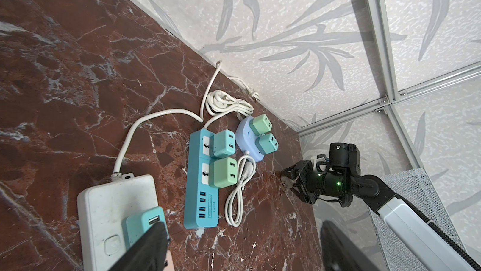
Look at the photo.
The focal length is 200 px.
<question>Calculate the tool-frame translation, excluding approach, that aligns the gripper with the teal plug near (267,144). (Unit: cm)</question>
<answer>6.5 cm to the right, then 19.5 cm down</answer>
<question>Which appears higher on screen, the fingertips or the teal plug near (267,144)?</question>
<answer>the teal plug near (267,144)</answer>
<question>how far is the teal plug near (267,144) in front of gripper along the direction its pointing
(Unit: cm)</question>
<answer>36.4 cm</answer>
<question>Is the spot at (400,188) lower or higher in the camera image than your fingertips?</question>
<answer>higher</answer>
